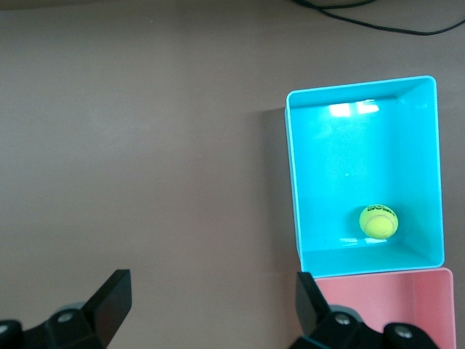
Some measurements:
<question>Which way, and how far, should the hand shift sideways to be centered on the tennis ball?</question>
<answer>With respect to the gripper tips, the lateral displacement of the tennis ball is 277 millimeters right.</answer>
